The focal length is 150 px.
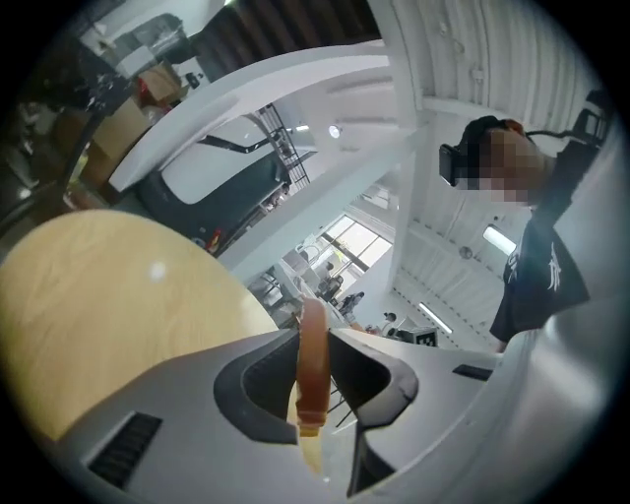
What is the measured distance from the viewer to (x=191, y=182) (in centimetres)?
76.1

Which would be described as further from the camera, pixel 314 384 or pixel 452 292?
pixel 452 292

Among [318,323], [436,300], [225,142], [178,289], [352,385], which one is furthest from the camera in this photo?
[436,300]

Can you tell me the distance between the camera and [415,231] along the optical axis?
2246mm

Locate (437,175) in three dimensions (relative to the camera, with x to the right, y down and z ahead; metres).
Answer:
(1.548, -0.974, 1.450)

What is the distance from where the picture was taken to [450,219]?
1.680 m

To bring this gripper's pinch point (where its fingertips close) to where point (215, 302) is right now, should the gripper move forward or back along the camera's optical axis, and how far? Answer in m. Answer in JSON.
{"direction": "forward", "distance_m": 0.182}

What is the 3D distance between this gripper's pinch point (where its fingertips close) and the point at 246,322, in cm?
32.9

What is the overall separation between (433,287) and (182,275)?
4.332 metres

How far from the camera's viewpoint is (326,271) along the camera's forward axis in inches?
163.52

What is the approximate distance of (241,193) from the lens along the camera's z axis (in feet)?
3.295

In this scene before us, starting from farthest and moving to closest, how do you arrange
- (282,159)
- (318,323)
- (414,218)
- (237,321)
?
(414,218), (282,159), (237,321), (318,323)

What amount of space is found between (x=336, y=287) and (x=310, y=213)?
297.3 cm

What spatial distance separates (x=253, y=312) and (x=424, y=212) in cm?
264.8

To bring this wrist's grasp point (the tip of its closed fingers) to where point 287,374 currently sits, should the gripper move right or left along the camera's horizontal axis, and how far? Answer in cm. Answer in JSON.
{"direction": "left", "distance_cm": 2.5}

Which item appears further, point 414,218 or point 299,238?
point 414,218

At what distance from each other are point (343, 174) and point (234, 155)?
0.767 metres

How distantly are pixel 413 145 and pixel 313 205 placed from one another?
4.236 ft

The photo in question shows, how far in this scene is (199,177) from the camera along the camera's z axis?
0.777 m

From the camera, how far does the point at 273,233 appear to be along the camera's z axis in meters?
0.876

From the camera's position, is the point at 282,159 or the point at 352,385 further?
the point at 282,159

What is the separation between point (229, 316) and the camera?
0.998ft

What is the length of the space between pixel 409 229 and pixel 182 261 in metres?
2.888

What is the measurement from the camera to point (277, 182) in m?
1.133

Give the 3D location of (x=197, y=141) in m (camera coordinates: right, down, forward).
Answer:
(-0.803, -0.761, 0.715)

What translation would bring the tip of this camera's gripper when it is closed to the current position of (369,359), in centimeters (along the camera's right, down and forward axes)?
(2.0, 0.1, -4.6)

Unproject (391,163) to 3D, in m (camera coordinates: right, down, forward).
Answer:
(0.667, -0.778, 1.112)
